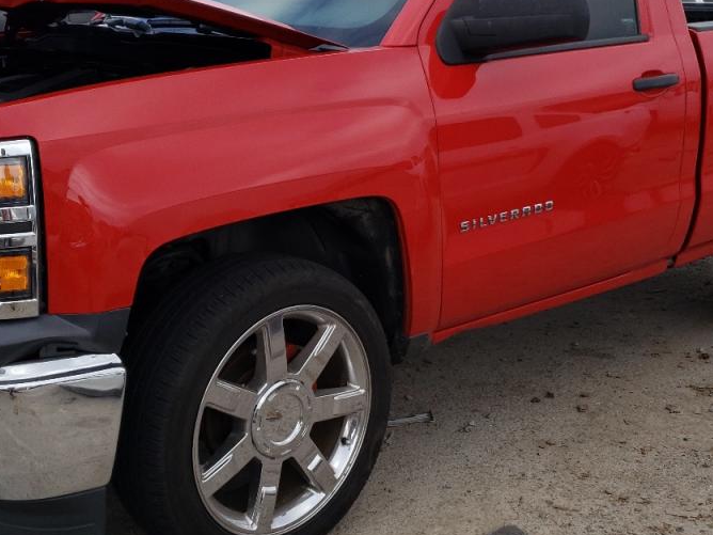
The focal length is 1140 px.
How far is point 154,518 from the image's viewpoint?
289 cm

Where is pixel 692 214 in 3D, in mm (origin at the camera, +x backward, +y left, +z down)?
(-4232, -1244, -199)

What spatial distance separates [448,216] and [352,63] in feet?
1.78

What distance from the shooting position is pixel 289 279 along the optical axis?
2946mm

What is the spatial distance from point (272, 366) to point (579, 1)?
140cm

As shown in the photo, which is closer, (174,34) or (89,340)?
(89,340)

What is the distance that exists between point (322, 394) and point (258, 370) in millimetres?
242

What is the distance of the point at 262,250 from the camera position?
315 centimetres

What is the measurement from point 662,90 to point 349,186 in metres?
1.46

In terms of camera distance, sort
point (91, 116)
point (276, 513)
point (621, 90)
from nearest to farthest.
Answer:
point (91, 116), point (276, 513), point (621, 90)

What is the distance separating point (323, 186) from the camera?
3.00 meters

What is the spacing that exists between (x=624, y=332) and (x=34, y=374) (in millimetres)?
3276

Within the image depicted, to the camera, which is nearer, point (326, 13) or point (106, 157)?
point (106, 157)

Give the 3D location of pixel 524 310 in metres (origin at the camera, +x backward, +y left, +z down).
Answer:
(-3.84, -0.56, 0.14)

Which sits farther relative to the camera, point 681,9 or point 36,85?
point 681,9

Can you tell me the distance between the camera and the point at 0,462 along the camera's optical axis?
2601 mm

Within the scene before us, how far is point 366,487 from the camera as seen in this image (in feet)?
11.9

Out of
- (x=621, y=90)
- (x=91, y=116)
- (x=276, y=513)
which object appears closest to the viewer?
(x=91, y=116)

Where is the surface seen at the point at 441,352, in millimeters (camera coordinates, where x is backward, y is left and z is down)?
(-4891, -362, 362)

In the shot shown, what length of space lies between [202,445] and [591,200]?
1544 mm

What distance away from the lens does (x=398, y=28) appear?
130 inches

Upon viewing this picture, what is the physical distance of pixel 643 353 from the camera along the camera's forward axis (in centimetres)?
492

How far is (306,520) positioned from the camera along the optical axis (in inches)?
125
